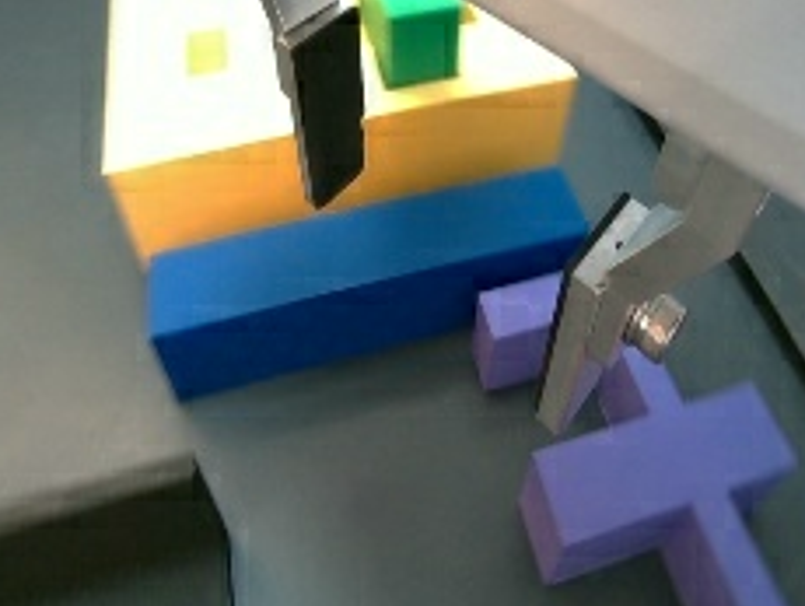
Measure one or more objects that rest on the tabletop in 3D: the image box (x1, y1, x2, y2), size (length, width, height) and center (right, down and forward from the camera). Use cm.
- blue rectangular block: [147, 168, 588, 399]; [19.6, 3.9, 3.6]; [-1.3, 0.4, 26.4] cm

